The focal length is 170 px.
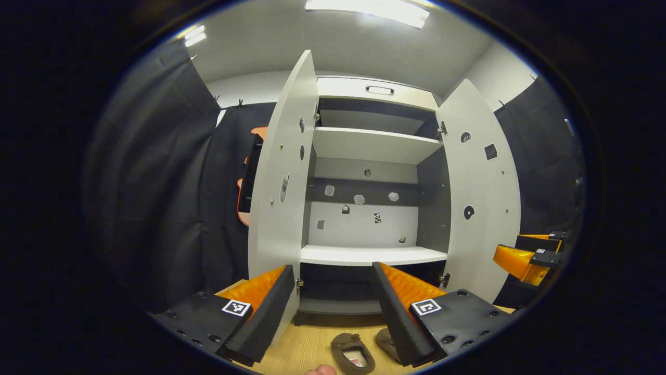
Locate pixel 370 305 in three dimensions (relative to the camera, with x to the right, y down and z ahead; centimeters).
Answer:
(15.7, 53.7, 51.0)

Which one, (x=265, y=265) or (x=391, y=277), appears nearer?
(x=391, y=277)

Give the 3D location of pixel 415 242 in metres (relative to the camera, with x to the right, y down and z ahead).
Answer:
(0.428, 0.311, 0.741)

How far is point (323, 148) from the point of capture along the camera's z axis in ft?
2.347

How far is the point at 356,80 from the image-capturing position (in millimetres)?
618

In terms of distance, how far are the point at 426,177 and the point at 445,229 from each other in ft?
0.992

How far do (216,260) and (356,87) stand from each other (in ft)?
4.624

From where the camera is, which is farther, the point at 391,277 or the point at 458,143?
the point at 458,143

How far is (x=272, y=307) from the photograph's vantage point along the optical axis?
0.268 ft

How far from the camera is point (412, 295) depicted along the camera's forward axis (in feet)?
0.274

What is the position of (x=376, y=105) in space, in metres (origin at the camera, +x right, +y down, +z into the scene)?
(0.196, -0.415, 0.626)

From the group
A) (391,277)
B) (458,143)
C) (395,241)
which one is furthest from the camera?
(395,241)

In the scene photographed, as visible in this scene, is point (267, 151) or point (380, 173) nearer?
point (267, 151)

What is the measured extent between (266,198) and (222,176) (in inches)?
39.82

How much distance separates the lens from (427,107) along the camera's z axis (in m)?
0.550

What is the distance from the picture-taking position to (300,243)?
45.6cm

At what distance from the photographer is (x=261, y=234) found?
205 mm

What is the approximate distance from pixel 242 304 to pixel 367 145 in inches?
26.17

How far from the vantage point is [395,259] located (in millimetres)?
451

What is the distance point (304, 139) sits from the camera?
44.3cm

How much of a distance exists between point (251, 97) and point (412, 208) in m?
1.888

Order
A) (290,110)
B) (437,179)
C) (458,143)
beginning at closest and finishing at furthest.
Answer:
(290,110), (458,143), (437,179)

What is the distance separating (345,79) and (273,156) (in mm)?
674
